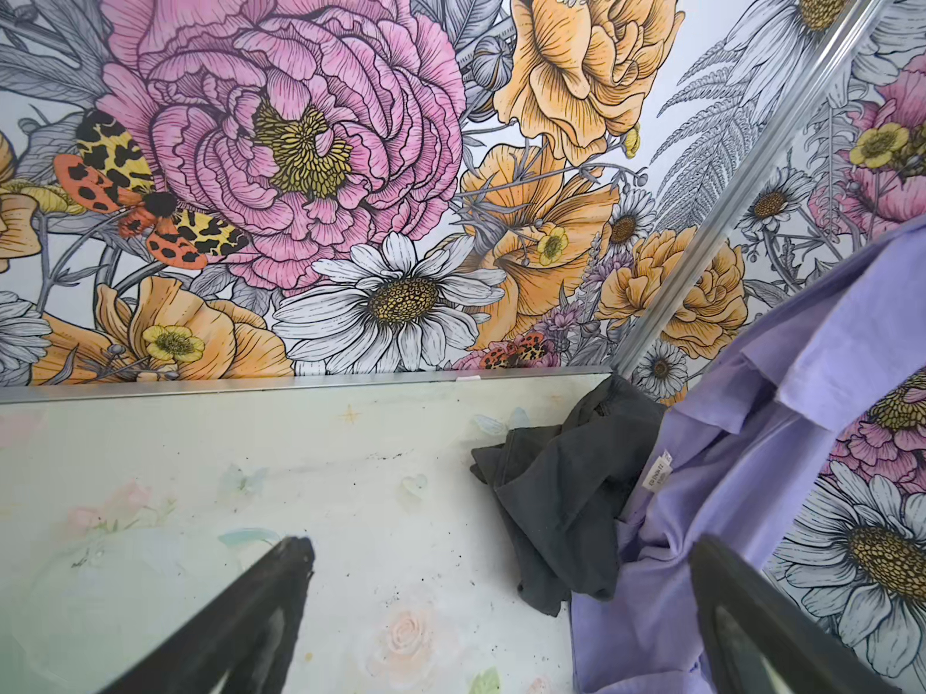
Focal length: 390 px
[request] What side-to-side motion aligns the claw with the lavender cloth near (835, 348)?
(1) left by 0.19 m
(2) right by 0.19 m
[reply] 2
